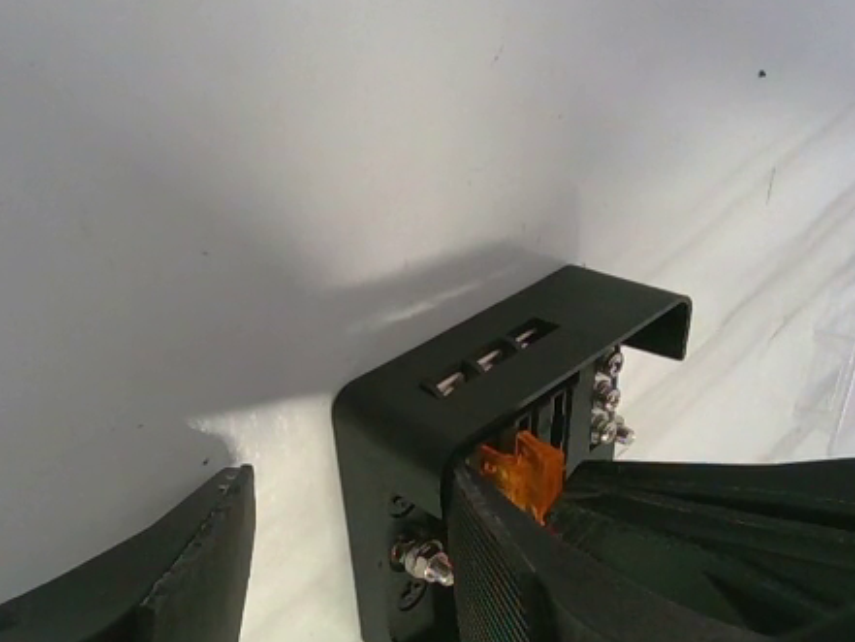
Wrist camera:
**Question:** You're trying to reach the tiny orange plastic fuse at (x=528, y=476). Move left or right?
**Answer:** It's right for the tiny orange plastic fuse at (x=528, y=476).

